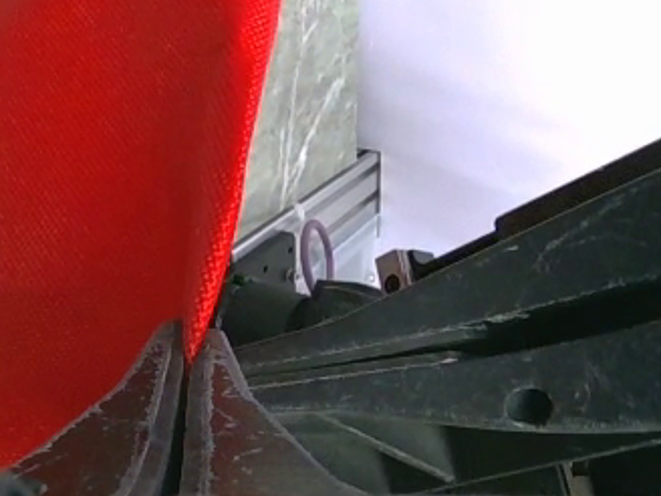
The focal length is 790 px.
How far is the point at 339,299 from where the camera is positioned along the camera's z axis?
1.675 ft

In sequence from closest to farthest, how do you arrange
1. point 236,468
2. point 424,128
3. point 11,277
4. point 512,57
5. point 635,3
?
point 236,468, point 11,277, point 635,3, point 512,57, point 424,128

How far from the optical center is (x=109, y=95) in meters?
0.159

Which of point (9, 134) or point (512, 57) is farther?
point (512, 57)

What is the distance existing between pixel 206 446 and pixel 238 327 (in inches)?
18.04

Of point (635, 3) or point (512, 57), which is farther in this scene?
point (512, 57)

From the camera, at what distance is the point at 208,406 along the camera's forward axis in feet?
0.327

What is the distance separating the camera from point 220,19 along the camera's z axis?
0.154m

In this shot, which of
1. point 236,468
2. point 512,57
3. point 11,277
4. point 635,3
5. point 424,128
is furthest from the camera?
point 424,128

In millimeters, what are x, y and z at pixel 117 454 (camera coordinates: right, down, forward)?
(-23, 22, 83)

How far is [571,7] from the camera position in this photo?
0.673m

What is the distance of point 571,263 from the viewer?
168 millimetres

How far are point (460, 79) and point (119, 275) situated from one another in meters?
0.625

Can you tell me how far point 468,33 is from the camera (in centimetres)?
71.8

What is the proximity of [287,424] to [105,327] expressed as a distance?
0.045m

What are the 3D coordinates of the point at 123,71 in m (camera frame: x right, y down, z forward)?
(-0.043, -0.036, 0.159)

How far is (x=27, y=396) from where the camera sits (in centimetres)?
15.2

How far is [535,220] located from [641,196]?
32 mm

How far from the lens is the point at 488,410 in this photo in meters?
0.162

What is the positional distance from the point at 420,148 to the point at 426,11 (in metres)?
0.130

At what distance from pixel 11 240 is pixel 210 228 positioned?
0.162ft

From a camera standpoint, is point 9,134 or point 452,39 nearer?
point 9,134

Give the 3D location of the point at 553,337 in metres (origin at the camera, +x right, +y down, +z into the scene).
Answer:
(0.046, 0.019, 0.171)
